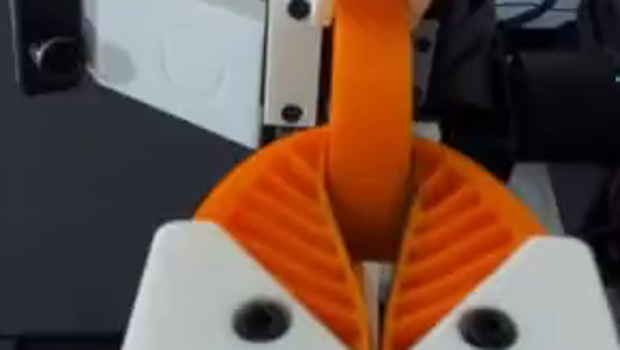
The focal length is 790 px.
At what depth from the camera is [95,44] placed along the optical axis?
325mm

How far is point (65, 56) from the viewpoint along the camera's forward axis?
1.079 feet

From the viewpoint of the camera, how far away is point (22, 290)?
2387 millimetres

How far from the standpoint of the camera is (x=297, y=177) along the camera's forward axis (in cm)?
15.1

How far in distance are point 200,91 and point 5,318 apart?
2249 millimetres

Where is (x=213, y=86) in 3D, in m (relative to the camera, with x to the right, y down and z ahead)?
(-0.037, -0.034, 0.305)

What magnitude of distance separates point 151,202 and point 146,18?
7.275ft

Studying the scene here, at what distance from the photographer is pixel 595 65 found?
16.11 inches

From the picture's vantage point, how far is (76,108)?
2645 mm

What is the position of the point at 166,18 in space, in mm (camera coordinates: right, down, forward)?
(-56, -61, 306)

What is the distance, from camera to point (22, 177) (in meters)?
2.55

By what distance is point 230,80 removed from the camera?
30.0 cm

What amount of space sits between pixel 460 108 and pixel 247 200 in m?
0.24

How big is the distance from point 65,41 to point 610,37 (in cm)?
29.4

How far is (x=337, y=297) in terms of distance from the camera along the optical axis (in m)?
0.12

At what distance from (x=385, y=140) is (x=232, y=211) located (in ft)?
0.10

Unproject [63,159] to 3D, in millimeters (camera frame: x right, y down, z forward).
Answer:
(-784, -52, 2568)
